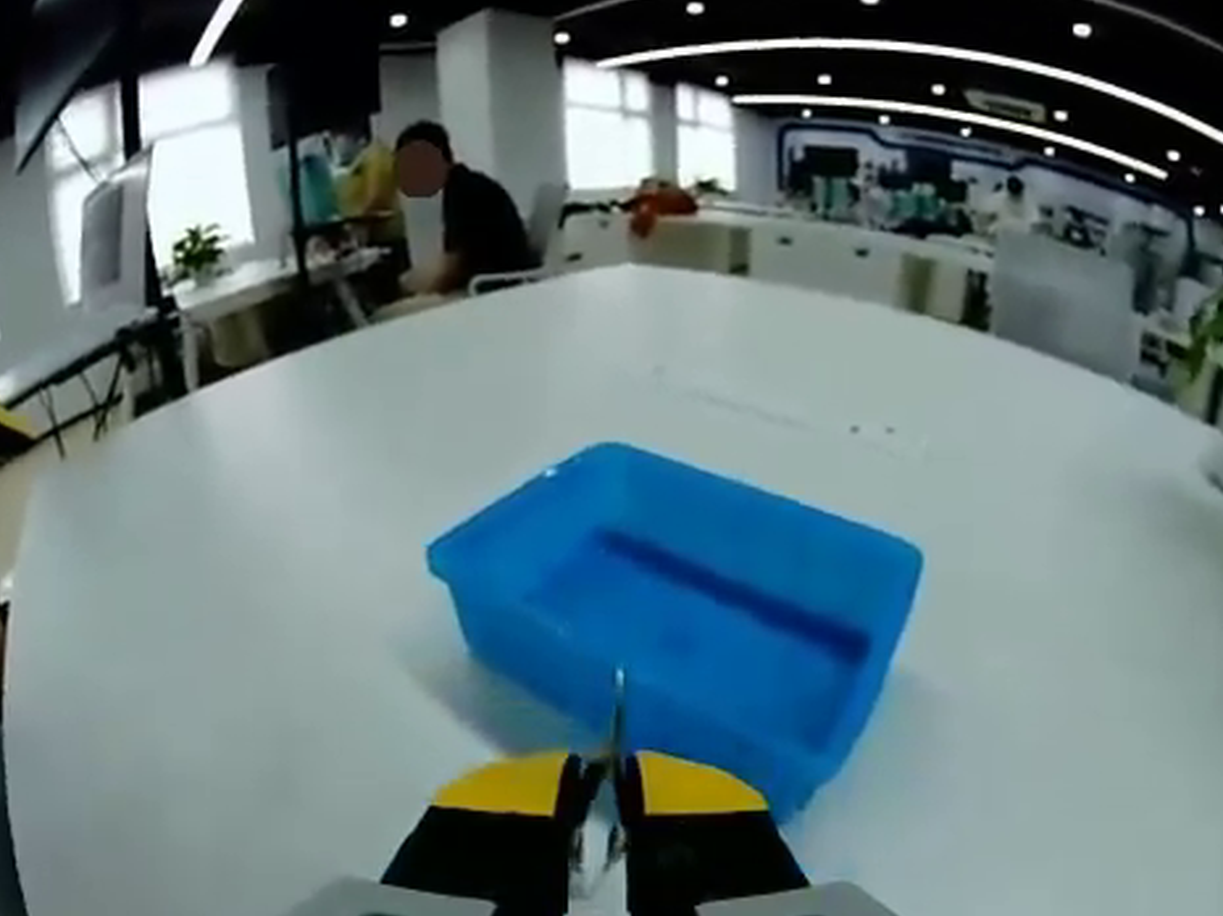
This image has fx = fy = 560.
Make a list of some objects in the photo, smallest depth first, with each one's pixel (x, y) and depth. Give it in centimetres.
blue plastic bin: [753, 633], 23.4 cm
computer monitor: [327, 80], 124.9 cm
white desk: [245, 285], 168.4 cm
office chair: [548, 206], 188.9 cm
green potted plant: [198, 254], 218.6 cm
computer monitor: [932, 167], 405.7 cm
computer monitor: [816, 159], 449.3 cm

